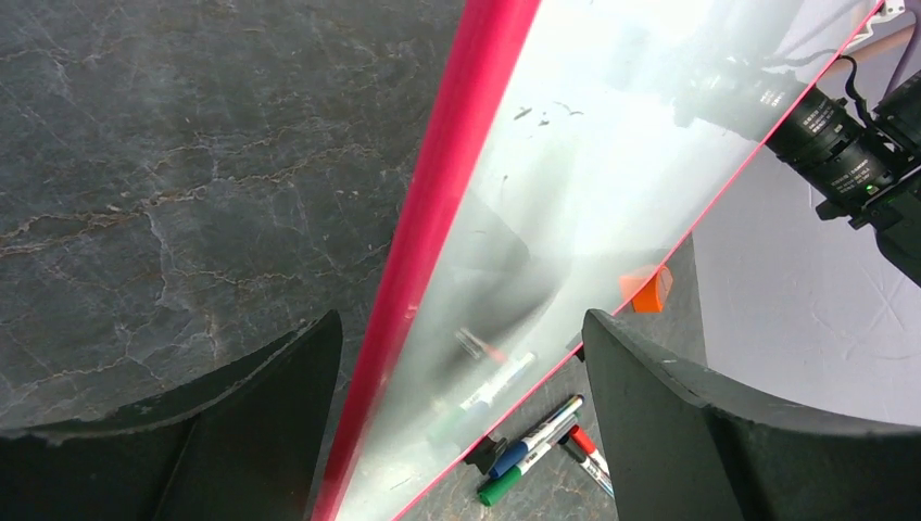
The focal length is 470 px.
**Question:** Along the approach direction, how far must the gripper still advance to reach the marker @ (542, 431)? Measure in meters. No need to be exact.
**Answer:** Projected onto the approach axis, the distance from the fingertips to the marker @ (542, 431) comes to 0.06 meters.

**Question:** Sideways move to line up with the marker @ (542, 431), please. Measure in meters. No need to be exact.
**Answer:** Laterally, the marker @ (542, 431) lies away from the gripper tips by 0.06 meters right.

